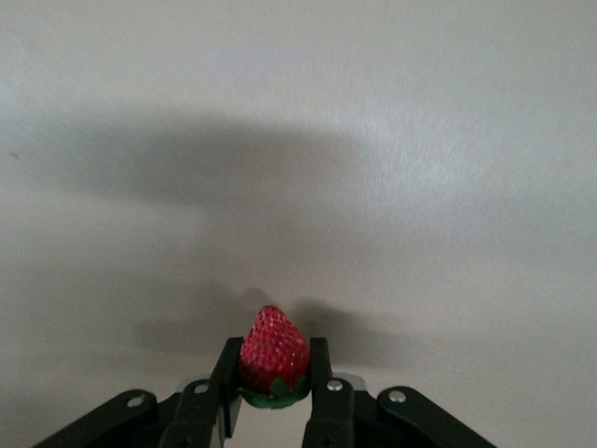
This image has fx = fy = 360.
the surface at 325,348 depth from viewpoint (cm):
14.7
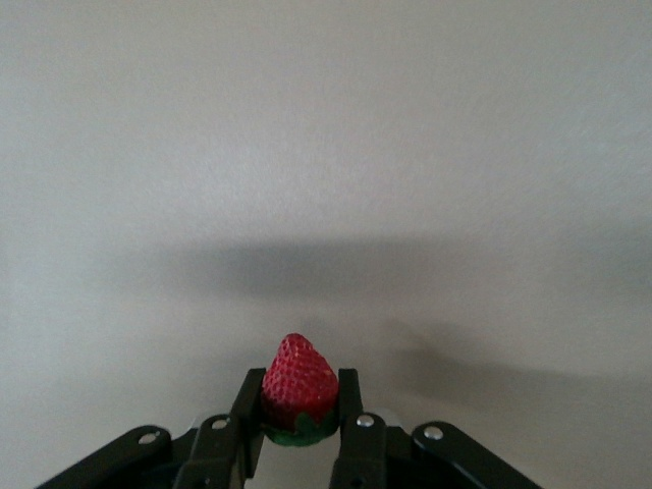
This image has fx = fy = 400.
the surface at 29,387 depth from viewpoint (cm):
30.0
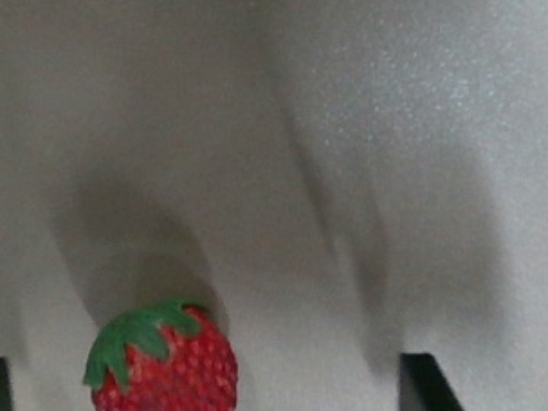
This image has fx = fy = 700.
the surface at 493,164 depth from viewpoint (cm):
14.3
